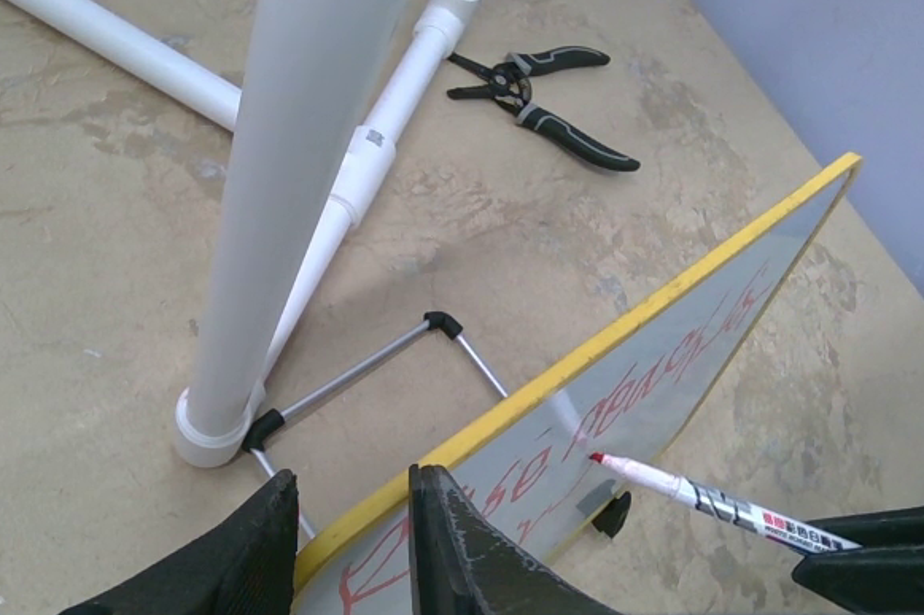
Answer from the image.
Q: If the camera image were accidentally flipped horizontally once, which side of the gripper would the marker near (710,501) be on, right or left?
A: Left
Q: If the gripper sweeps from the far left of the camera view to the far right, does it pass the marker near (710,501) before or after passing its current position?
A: After
